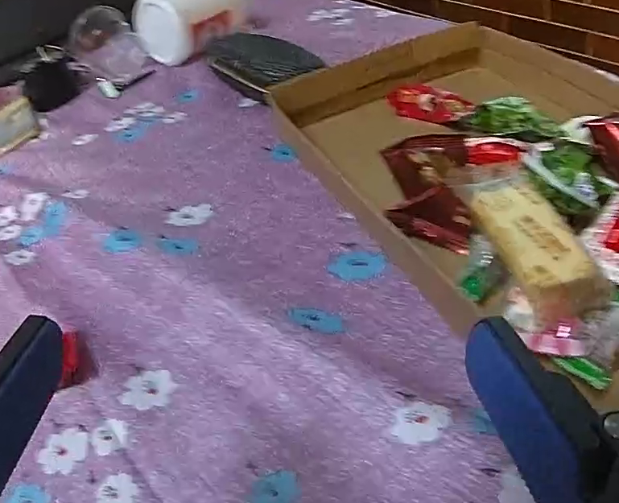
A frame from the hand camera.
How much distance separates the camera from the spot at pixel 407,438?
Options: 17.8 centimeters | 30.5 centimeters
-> 17.8 centimeters
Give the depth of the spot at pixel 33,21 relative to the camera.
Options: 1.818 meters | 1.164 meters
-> 1.164 meters
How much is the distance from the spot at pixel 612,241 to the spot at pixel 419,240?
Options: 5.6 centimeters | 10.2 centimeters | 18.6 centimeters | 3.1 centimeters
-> 10.2 centimeters
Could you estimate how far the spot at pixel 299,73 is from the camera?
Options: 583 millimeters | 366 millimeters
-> 366 millimeters
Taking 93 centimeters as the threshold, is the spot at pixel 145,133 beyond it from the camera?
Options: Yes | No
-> No
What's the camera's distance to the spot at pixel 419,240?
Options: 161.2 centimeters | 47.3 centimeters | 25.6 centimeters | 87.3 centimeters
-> 25.6 centimeters
